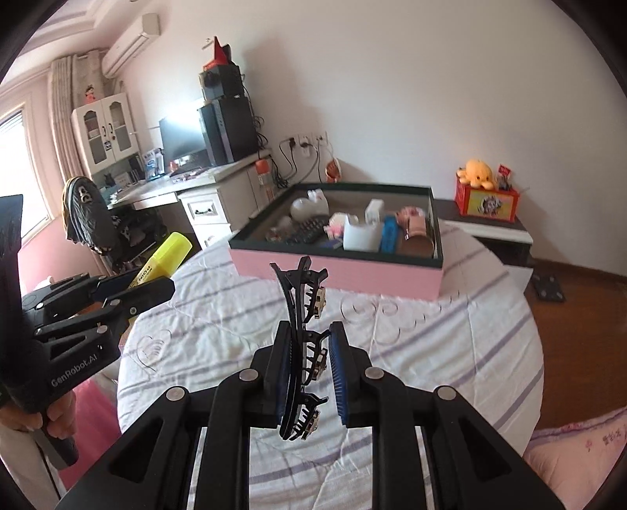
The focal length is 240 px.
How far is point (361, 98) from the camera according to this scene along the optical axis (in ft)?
3.346

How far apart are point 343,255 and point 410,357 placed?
0.130 metres

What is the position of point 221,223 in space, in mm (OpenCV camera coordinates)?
(-442, -229, 1149)

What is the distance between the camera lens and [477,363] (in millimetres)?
176

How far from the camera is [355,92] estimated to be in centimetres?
101.0

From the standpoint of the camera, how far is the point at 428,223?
31.3 centimetres

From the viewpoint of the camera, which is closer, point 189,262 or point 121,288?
point 121,288

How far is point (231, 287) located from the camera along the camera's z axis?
1.105 ft

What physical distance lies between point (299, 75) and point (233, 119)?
17.49 inches

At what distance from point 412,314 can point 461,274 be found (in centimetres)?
10.3

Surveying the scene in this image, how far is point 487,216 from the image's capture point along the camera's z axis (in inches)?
37.33

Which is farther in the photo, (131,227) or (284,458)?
(131,227)

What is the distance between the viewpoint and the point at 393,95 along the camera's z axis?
0.952m

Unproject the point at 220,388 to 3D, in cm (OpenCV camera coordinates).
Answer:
(-2.9, 3.9, 6.8)

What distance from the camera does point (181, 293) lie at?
33.8 centimetres

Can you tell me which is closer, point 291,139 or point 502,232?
point 502,232

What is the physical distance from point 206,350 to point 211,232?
3.588 feet
